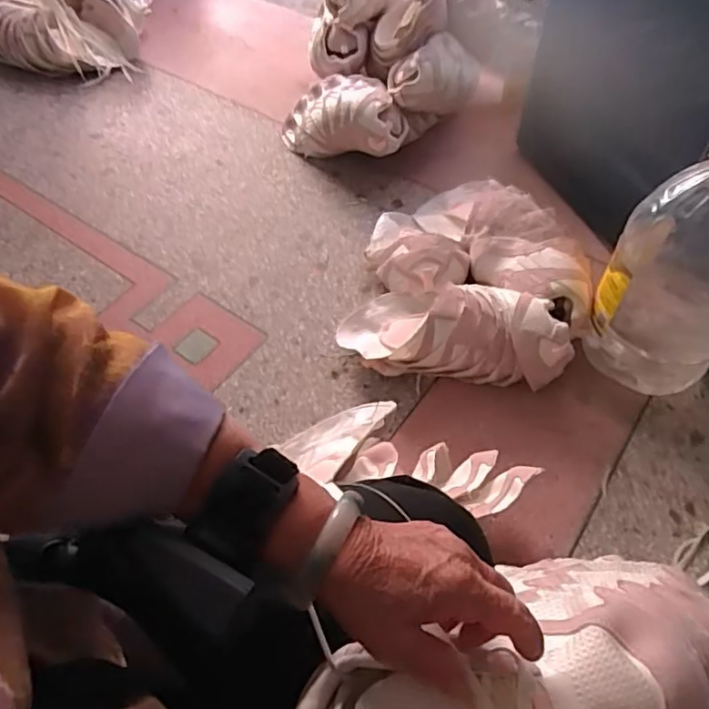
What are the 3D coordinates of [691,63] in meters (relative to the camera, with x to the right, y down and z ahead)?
(0.561, -0.485, 0.954)

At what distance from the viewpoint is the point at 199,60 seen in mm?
1609

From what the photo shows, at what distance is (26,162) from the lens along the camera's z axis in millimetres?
1377

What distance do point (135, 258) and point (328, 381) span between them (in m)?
0.526

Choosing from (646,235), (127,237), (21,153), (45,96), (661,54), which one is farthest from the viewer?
(45,96)

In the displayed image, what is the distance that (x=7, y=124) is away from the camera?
1456 mm

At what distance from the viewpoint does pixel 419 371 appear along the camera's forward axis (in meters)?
0.952

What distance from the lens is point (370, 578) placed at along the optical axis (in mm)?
284

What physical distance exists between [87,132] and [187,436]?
4.584 ft

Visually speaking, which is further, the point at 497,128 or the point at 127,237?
the point at 497,128

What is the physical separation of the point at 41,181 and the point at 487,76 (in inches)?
45.88

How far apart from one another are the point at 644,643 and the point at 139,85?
1688 millimetres

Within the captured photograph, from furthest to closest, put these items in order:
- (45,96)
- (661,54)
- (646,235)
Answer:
(45,96) > (661,54) > (646,235)

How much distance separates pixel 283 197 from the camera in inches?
49.63

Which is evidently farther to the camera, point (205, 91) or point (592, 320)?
point (205, 91)

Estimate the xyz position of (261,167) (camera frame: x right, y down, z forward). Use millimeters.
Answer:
(-216, -434, 1333)

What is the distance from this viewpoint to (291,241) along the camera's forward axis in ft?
3.890

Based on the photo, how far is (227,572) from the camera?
0.285 m

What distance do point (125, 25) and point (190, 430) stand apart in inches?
66.82

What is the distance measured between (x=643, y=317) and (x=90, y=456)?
2.854 ft

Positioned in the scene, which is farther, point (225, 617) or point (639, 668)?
point (639, 668)

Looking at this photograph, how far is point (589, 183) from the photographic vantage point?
50.56 inches

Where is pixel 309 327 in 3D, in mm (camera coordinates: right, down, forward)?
(-82, -50, 1059)
